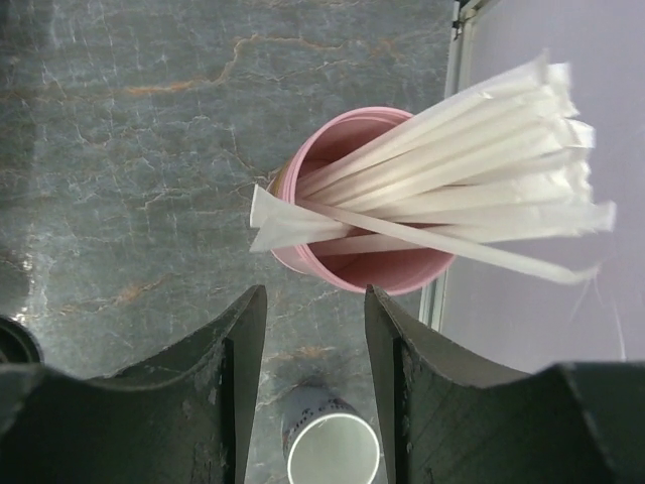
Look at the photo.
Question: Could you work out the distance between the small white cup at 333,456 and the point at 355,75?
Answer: ~33.1 centimeters

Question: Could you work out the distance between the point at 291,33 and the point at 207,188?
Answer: ~16.2 centimeters

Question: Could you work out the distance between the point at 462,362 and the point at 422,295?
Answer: ~32.4 centimeters

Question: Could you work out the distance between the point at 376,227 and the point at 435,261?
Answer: ~4.3 centimeters

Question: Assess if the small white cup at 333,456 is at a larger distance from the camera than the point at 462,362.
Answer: yep

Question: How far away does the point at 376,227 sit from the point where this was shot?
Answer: ~25.0 centimeters

